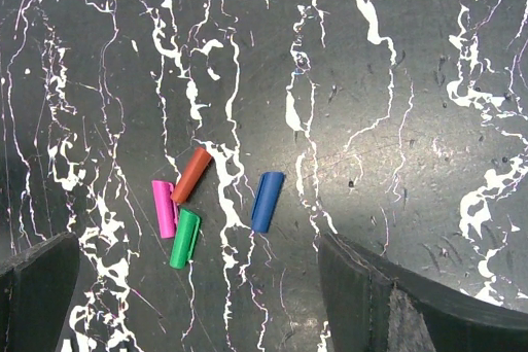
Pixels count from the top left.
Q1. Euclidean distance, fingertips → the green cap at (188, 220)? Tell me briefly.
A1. My estimate: 132 millimeters.

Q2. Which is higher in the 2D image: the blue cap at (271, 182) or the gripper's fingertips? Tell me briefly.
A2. The blue cap at (271, 182) is higher in the 2D image.

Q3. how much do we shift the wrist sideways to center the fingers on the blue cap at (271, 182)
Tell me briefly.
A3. Should be 43 millimeters to the right.

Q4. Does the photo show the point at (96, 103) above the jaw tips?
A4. Yep.

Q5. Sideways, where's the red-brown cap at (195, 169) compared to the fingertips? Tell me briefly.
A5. 7 millimeters to the left, roughly.

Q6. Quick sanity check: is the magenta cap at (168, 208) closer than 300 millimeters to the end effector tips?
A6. yep

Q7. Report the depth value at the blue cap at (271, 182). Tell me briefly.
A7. Approximately 264 millimeters.

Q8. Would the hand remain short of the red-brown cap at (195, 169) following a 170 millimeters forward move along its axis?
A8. nope

